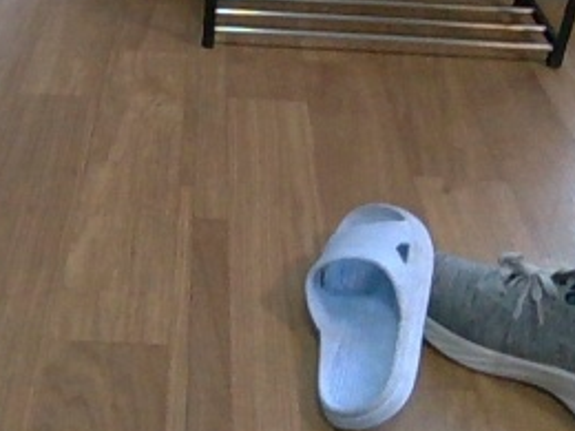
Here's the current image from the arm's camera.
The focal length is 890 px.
**Question:** What's the z-distance of the point at (374, 359) from the camera? Give it in inches. Answer in JSON.
**Answer:** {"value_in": 29.8}

**Question:** Along the viewing direction, how far away is the point at (129, 211)? Give it in inches. Answer in JSON.
**Answer:** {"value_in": 35.5}

**Question:** How far is the point at (520, 67) from me, looking through this camera? Give it in inches. Answer in JSON.
**Answer:** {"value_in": 48.6}

**Question:** The point at (357, 405) vs the point at (275, 142): is the first one nearer the camera? Answer in JSON.
**Answer:** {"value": true}

